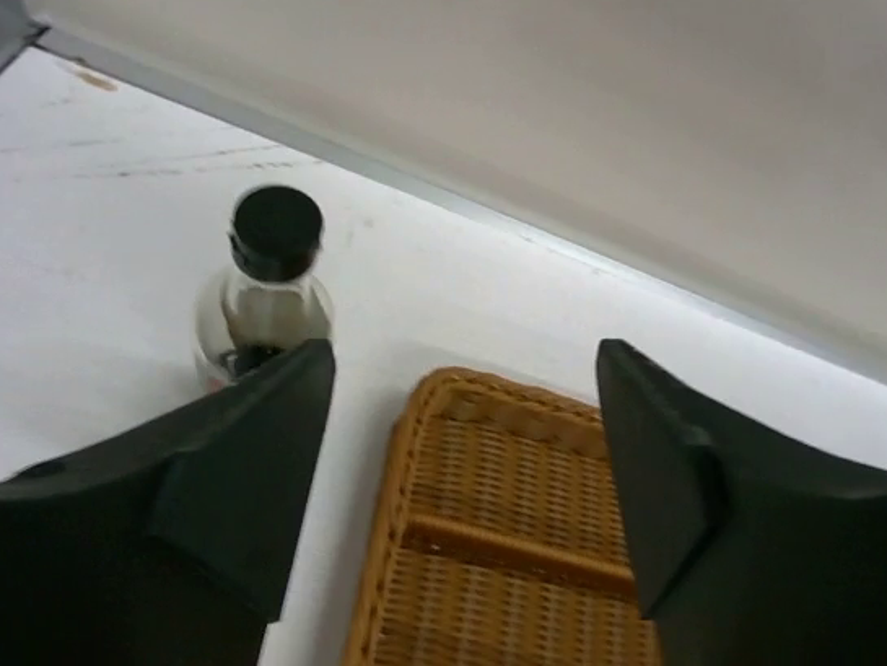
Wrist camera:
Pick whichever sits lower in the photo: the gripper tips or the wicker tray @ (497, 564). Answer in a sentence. In the photo, the wicker tray @ (497, 564) appears lower than the gripper tips.
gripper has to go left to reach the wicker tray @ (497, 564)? no
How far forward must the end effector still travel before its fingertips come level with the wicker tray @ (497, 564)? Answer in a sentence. Projected onto the approach axis, the distance from the fingertips to the wicker tray @ (497, 564) comes to 4.2 centimeters.
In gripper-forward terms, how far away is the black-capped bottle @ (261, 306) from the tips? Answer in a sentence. To be level with the black-capped bottle @ (261, 306), the gripper must still advance 7.0 centimeters.
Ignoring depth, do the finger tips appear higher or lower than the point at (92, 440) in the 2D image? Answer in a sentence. The finger tips are higher in the 2D image.
